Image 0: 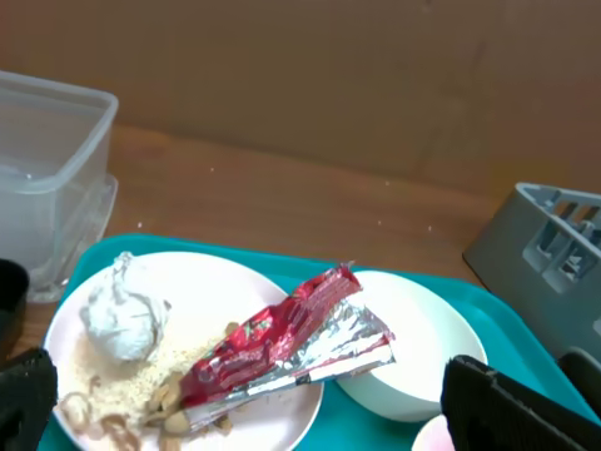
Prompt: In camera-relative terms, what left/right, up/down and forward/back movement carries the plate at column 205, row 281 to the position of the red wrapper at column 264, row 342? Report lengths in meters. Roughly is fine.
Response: Right: 0.05 m, down: 0.02 m, back: 0.10 m

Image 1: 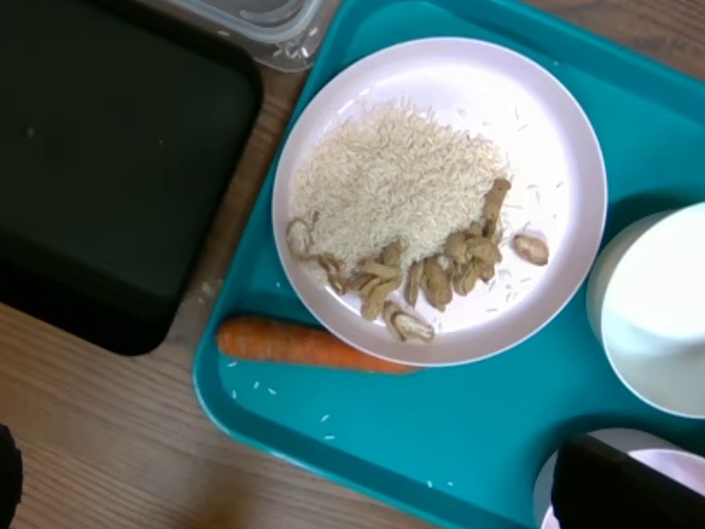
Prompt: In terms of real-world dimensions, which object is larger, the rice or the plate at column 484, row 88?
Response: The plate

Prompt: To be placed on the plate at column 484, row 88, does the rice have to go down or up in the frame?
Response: Up

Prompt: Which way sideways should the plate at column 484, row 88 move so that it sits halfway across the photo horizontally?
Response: Left

